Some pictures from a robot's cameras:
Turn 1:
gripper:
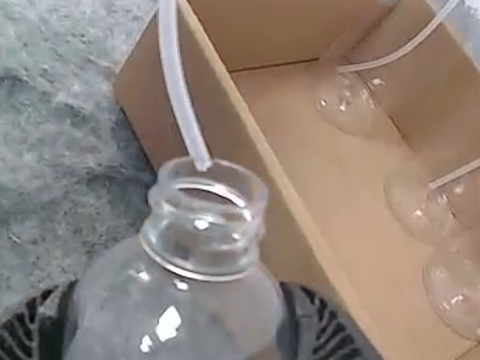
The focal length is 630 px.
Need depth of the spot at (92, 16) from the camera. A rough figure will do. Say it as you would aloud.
two hundred sixty-three millimetres
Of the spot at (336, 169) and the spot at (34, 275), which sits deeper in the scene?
the spot at (336, 169)
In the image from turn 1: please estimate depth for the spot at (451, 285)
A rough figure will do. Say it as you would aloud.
two hundred ninety-two millimetres
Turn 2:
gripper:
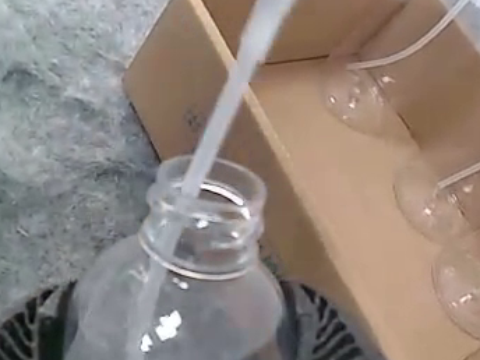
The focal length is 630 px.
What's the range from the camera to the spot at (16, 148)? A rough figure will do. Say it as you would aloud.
two hundred nine millimetres
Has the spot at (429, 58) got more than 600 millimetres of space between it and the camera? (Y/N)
N
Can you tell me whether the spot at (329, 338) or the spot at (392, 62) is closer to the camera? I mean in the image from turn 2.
the spot at (329, 338)
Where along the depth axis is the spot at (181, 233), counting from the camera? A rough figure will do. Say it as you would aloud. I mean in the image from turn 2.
one hundred fourteen millimetres
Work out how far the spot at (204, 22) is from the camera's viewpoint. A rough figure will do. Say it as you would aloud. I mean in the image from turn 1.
two hundred thirty-five millimetres
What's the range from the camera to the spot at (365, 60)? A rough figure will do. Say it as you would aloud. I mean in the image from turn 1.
three hundred twenty-four millimetres
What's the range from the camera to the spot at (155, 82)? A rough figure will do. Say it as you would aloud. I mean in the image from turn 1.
two hundred twenty-one millimetres
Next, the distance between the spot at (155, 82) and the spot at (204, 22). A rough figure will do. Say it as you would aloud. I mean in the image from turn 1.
thirty-three millimetres
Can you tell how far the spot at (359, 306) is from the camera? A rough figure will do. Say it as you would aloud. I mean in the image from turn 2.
one hundred sixty-eight millimetres
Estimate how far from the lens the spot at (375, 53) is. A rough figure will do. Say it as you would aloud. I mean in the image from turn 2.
three hundred twenty-two millimetres
